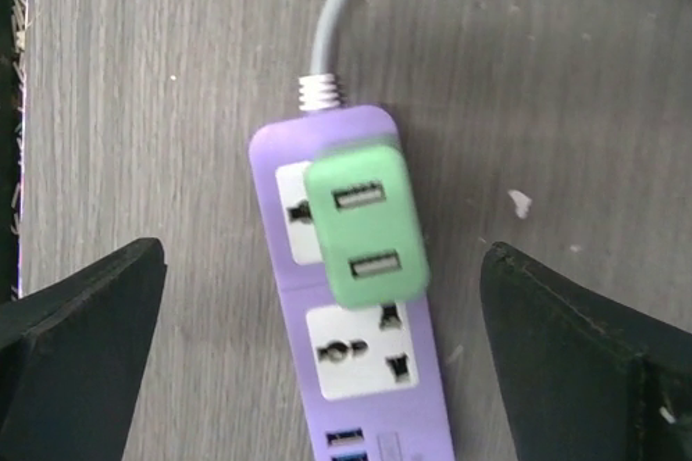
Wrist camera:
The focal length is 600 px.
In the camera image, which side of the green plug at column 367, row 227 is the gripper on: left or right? Left.
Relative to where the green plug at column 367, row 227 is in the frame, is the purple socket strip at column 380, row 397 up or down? Down.
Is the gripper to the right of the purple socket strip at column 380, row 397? No.
